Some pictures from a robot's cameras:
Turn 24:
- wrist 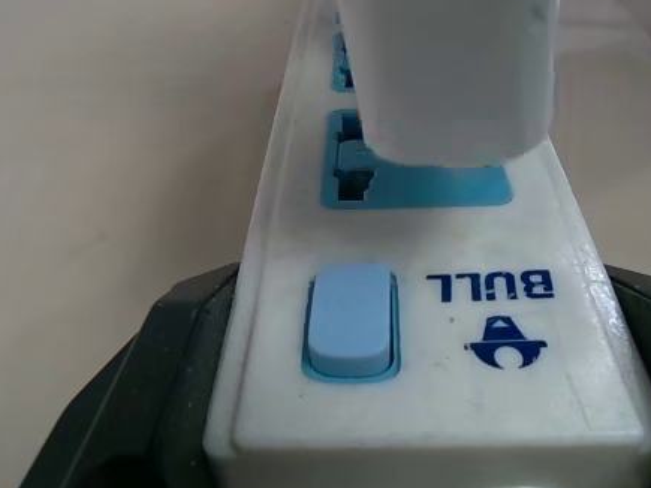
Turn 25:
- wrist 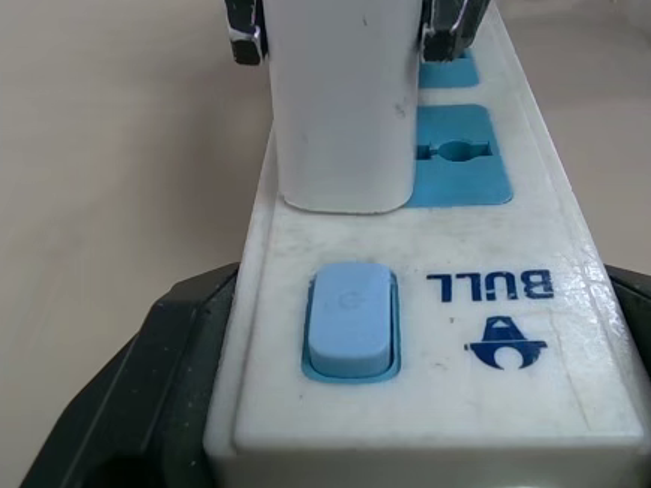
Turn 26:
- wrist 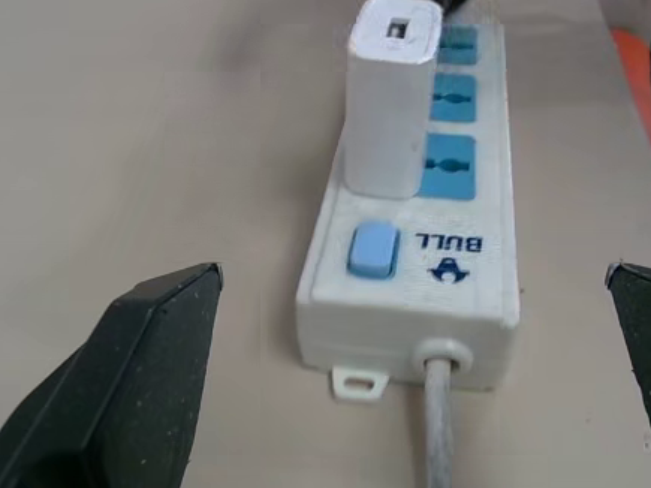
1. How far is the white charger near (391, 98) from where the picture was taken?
6.0 in
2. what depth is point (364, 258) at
6.2 in
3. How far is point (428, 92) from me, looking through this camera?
6.1 in
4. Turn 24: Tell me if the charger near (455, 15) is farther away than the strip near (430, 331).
no
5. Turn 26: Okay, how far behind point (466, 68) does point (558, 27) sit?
4.0 in
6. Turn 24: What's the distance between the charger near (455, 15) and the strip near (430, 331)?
1.6 in
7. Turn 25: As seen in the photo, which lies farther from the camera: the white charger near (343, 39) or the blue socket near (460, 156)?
the blue socket
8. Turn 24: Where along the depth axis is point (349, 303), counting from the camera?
3.2 in
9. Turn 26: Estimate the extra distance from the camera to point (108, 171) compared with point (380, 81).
3.6 in
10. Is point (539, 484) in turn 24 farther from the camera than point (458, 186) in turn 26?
no
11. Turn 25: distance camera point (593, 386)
2.9 in
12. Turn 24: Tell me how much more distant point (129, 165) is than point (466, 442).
3.8 in
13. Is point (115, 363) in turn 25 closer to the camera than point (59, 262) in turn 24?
yes
